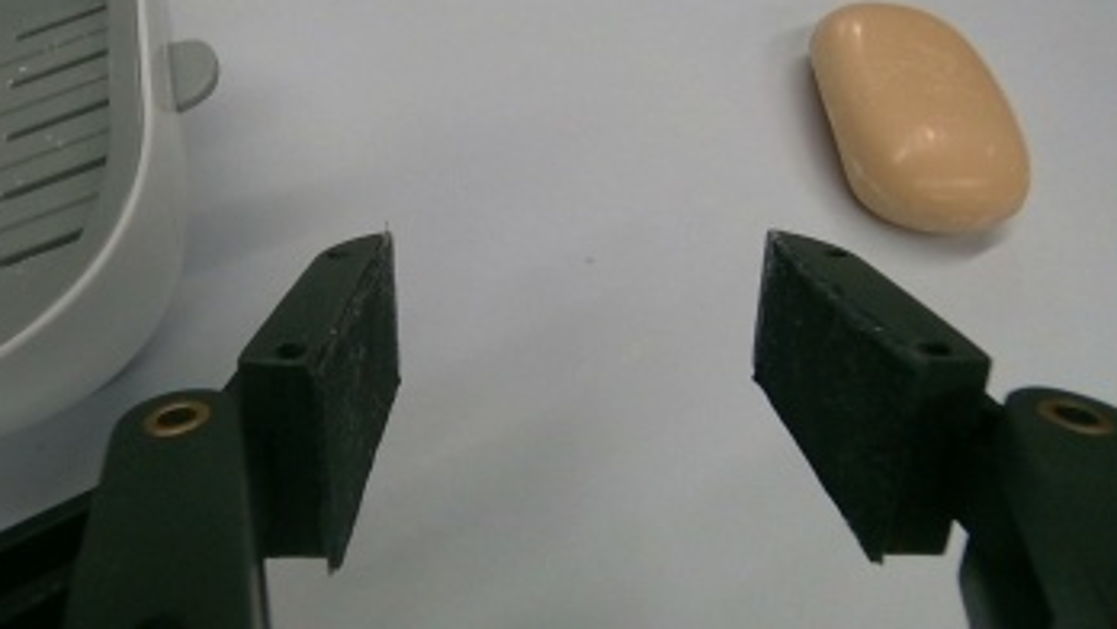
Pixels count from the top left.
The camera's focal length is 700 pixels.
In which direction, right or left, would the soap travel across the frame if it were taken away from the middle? right
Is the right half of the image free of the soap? no
